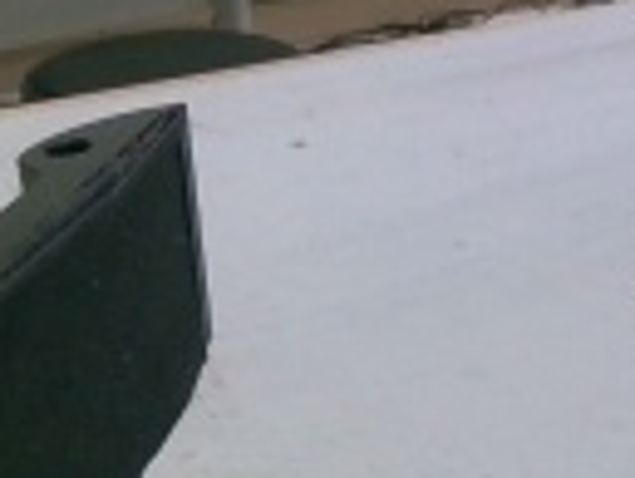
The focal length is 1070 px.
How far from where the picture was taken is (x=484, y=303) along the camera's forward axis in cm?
27.8

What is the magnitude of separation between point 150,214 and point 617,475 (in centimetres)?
14.7

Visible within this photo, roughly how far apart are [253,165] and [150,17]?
1784 mm

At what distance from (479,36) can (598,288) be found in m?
0.25

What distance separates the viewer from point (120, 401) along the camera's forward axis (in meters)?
0.09

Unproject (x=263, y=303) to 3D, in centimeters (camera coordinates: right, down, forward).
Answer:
(-1.2, 1.6, 28.7)

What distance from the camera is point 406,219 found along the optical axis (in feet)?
1.08

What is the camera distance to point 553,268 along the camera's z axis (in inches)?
11.47

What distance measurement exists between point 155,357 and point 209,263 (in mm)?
219

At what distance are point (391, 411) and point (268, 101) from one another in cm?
22.1

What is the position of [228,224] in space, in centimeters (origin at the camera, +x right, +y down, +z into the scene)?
(-2.5, -0.5, 33.6)

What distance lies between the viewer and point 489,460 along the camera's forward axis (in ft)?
0.72

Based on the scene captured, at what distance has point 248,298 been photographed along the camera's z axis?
0.957 feet

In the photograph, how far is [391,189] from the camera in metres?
0.35

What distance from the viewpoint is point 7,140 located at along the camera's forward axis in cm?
41.5

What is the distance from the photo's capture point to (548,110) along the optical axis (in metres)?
0.41

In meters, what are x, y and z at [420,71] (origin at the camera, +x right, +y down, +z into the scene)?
(0.045, -0.073, 0.464)
